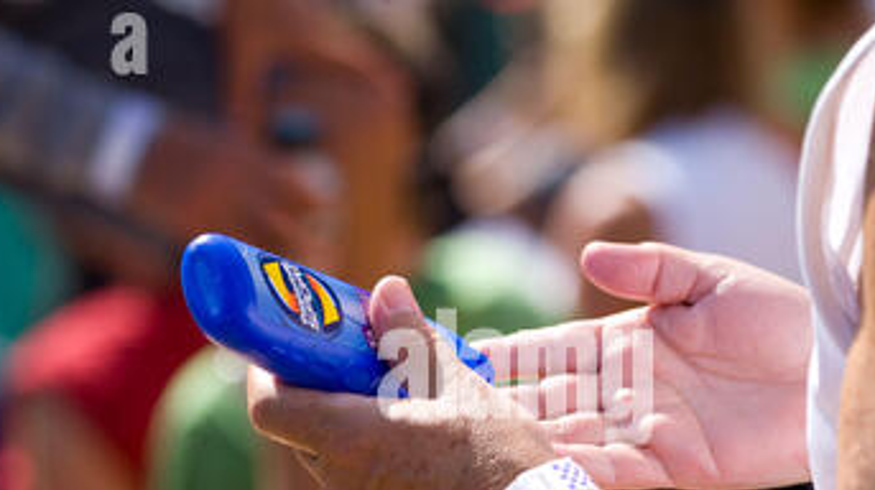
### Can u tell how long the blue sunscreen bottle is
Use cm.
~15.3 cm

